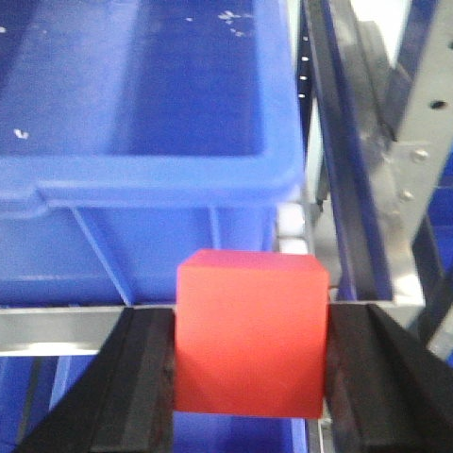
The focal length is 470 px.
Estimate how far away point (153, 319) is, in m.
0.102
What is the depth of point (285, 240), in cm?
41.5
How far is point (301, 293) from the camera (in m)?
0.101
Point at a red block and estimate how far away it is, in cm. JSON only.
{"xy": [252, 307], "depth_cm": 10.1}
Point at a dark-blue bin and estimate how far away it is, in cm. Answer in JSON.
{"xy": [124, 137], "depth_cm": 44.0}
